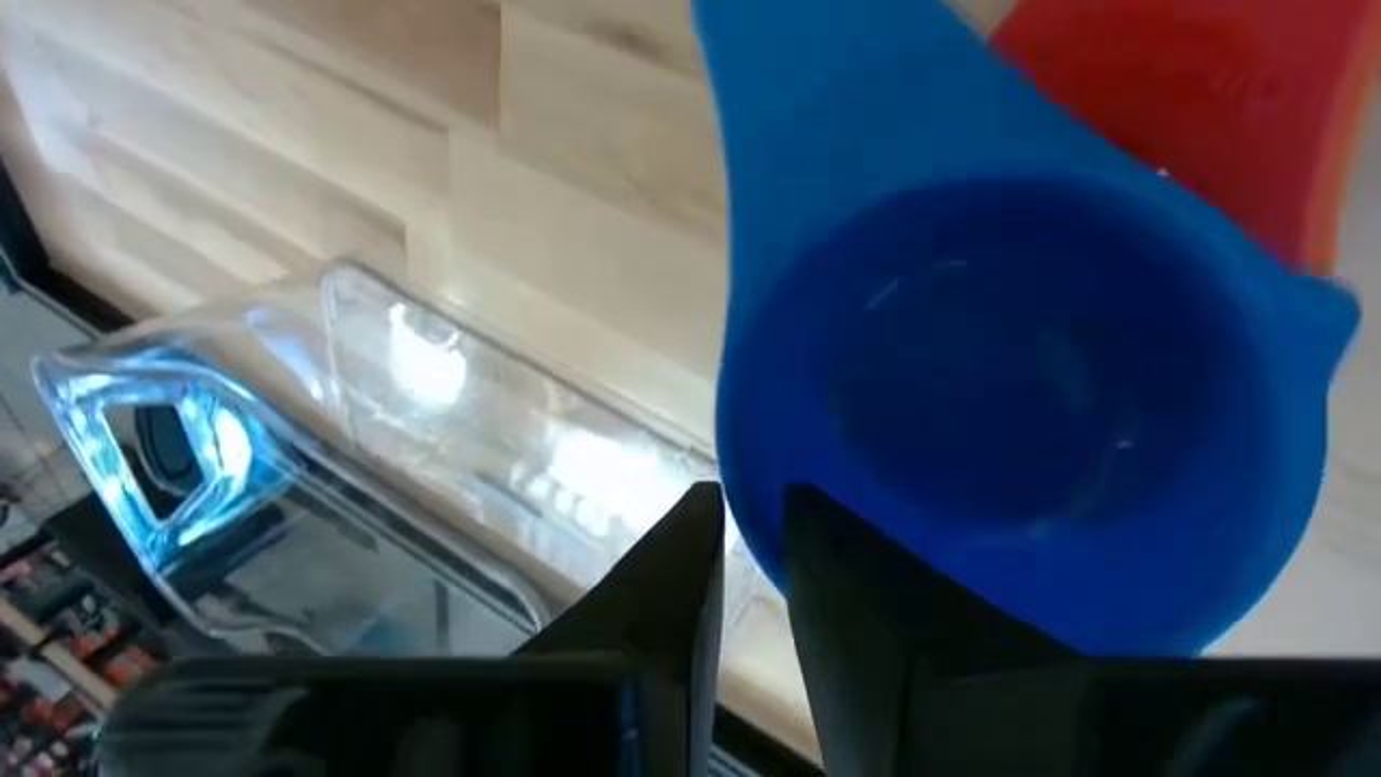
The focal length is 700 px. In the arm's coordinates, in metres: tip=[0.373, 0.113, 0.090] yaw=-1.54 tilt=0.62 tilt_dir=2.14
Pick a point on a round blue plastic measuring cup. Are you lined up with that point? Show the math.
Round blue plastic measuring cup: at (1015, 411)
Spot straight below the gripper: (843, 403)
Error right in the image: about 0.029 m
Error up in the image: about -0.001 m
Image right, in the arm's axes = (cos(yaw), sin(yaw)) = (cos(-1.54), sin(-1.54)) = (0.031, -1.000)
Image up, in the arm's axes = (-sin(yaw), cos(yaw)) = (1.000, 0.031)
Move = error right * image right + error up * image up = 0.029 * (0.031, -1.000) + (-0.001) * (1.000, 0.031) = (0.000, -0.029) m
Goal = tip + move = (0.373, 0.113) + (0.000, -0.029) = (0.373, 0.084) m
Length of the move = sqrt(0.000^2 + (-0.029)^2) = 0.029 m
Lined up (within 0.02 m)? 0.029 >= 0.02, so no
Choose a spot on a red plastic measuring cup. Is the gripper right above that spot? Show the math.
Red plastic measuring cup: at (1177, 98)
Spot straight below the gripper: (843, 403)
Error right in the image: about 0.036 m
Error up in the image: about 0.046 m
Image right, in the arm's axes = (cos(yaw), sin(yaw)) = (cos(-1.54), sin(-1.54)) = (0.031, -1.000)
Image up, in the arm's axes = (-sin(yaw), cos(yaw)) = (1.000, 0.031)
Move = error right * image right + error up * image up = 0.036 * (0.031, -1.000) + 0.046 * (1.000, 0.031) = (0.047, -0.035) m
Goal = tip + move = (0.373, 0.113) + (0.047, -0.035) = (0.420, 0.078) m
Length of the move = sqrt(0.047^2 + (-0.035)^2) = 0.059 m
Lined up (within 0.02 m)? 0.059 >= 0.02, so no
